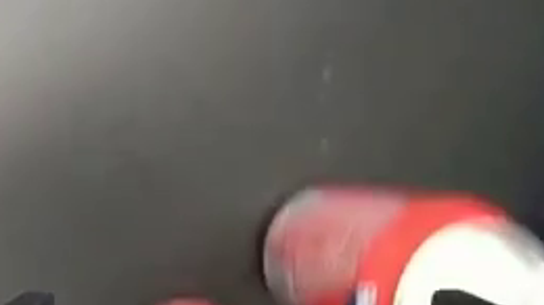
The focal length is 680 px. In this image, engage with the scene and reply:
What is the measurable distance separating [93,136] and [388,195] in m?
0.129

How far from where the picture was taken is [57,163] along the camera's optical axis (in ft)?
0.946

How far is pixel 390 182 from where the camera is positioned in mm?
342

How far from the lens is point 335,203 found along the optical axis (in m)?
0.271

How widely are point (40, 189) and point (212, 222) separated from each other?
80 mm

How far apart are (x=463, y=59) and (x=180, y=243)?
0.546ft

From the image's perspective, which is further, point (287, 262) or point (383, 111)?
point (383, 111)

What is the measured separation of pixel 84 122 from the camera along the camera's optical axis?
292 millimetres

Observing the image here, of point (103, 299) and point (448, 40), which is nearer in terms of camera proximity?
point (103, 299)

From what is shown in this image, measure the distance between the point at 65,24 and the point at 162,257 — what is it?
0.112 m

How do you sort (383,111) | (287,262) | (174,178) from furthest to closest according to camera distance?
(383,111) → (174,178) → (287,262)

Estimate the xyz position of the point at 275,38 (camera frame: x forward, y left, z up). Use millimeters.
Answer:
(320, 0, 52)

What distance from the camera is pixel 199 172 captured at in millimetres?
310

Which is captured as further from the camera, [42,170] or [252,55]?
[252,55]

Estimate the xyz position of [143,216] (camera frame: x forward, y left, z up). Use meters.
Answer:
(0.302, 0.059, -0.029)

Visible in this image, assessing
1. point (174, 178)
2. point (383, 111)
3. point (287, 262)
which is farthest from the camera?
point (383, 111)

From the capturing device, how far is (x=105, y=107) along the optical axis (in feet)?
0.967

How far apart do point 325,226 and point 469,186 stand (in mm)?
127

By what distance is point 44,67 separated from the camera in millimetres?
285

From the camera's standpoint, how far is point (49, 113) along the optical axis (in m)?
0.287

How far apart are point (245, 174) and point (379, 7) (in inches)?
4.02

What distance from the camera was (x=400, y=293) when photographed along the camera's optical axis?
0.204 metres

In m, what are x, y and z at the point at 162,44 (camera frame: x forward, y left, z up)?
(0.302, 0.050, 0.048)
